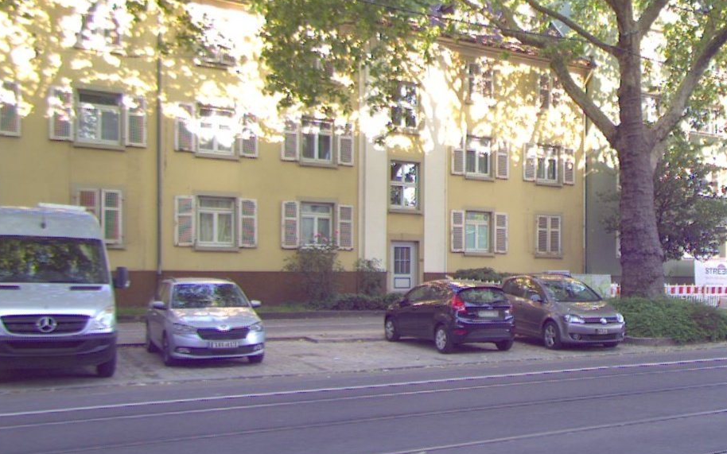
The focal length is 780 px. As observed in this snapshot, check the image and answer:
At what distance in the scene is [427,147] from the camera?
30.3 m

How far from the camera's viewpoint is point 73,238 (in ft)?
44.4

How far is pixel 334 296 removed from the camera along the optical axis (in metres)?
24.8

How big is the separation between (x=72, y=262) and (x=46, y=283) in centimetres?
174

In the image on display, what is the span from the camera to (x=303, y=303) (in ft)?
82.9

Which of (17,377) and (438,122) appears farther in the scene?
(438,122)

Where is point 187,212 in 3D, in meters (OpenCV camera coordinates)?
(-5.56, -0.41, 26.84)

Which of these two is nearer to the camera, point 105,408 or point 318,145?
point 105,408

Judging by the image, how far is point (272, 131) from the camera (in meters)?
28.1

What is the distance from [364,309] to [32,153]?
1063 centimetres

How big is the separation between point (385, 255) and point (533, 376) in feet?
60.6

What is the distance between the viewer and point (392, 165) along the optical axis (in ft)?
105

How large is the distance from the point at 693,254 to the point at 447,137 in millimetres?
11492

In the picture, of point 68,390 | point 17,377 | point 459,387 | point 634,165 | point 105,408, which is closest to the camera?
point 105,408

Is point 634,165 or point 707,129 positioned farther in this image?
point 707,129

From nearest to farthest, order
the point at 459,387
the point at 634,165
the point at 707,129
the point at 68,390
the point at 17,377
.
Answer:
the point at 459,387 < the point at 68,390 < the point at 17,377 < the point at 634,165 < the point at 707,129

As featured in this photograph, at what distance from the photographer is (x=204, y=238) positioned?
27241mm

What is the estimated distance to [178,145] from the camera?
26842 mm

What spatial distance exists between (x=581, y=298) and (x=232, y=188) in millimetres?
14169

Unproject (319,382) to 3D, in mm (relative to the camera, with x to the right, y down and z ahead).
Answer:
(-590, 2096, 11141)

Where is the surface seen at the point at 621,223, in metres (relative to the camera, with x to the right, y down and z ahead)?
(6.69, -0.11, 19.60)

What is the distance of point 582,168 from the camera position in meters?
33.4

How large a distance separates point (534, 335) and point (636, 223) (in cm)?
389
